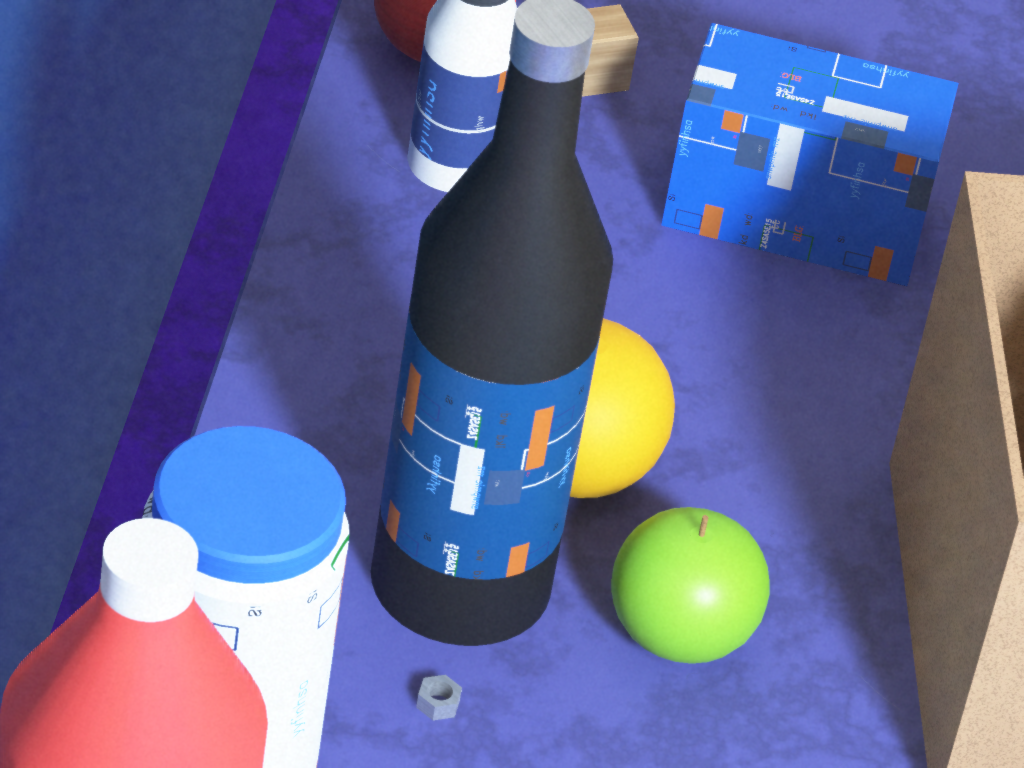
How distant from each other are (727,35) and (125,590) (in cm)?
68.2

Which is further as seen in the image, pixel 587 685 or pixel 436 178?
pixel 436 178

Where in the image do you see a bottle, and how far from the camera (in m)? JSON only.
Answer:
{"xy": [498, 359], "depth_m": 1.685}

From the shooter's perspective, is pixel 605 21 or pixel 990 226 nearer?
pixel 990 226

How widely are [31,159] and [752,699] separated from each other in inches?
24.38

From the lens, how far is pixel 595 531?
1854 millimetres

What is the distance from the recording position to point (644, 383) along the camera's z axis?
182.8 centimetres

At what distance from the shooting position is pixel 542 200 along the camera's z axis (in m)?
1.654

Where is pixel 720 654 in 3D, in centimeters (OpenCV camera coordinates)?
(8.5, 11.0, 178.5)

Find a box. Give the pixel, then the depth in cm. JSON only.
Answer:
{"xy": [808, 153], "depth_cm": 195.2}

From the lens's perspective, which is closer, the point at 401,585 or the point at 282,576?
the point at 282,576

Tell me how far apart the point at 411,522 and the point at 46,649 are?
0.360 metres

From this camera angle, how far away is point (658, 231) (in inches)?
78.63

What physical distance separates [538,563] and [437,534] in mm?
48

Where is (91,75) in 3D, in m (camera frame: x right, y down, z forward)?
(-0.229, -0.168, 2.385)

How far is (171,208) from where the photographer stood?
2.835 metres

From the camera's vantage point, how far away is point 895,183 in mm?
1952

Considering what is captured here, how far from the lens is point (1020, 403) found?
187.7 centimetres

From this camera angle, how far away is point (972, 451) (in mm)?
1737
